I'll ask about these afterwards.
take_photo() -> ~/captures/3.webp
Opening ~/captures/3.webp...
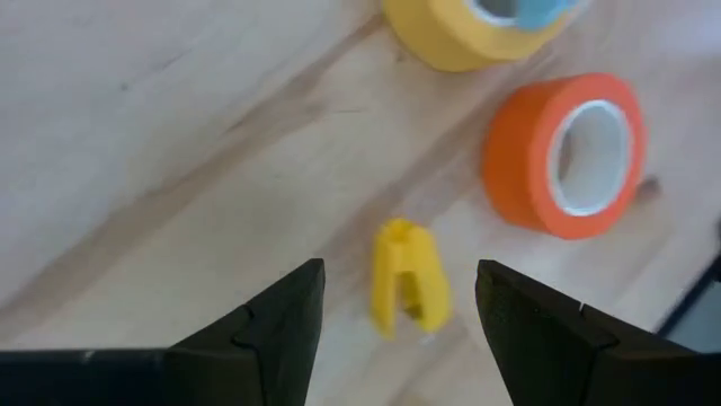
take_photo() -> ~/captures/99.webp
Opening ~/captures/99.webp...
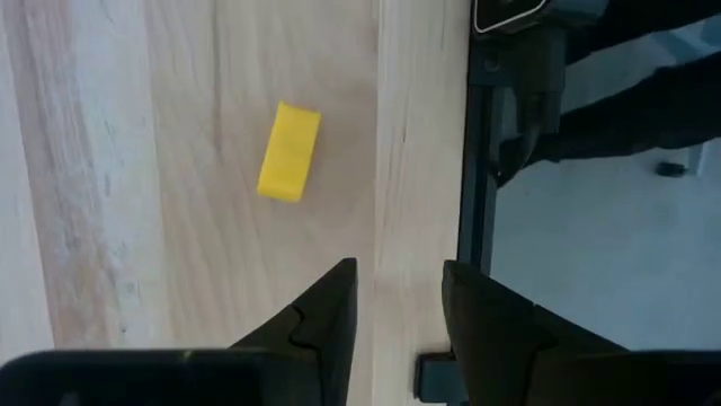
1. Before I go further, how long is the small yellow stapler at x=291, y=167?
about 1.4 inches
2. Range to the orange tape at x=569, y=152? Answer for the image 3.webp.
about 6.1 inches
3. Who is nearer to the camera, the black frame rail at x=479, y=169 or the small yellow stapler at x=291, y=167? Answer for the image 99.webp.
the small yellow stapler
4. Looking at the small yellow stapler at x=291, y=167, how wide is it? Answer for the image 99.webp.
about 0.7 inches
